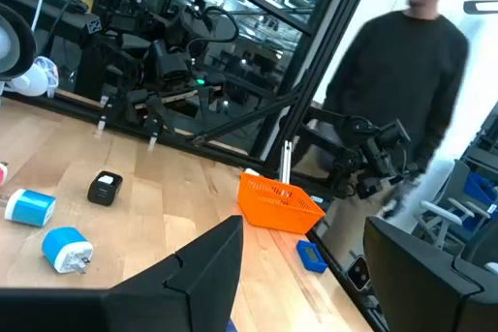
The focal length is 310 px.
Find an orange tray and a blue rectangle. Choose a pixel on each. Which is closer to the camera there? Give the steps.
Orange tray: pixel (277, 206), depth ≈ 56.2 cm
Blue rectangle: pixel (314, 264), depth ≈ 51.0 cm
Compare the depths: 51.0 < 56.2
Answer: blue rectangle
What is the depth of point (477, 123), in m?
2.90
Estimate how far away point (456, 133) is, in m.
2.94
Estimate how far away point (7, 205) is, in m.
0.32
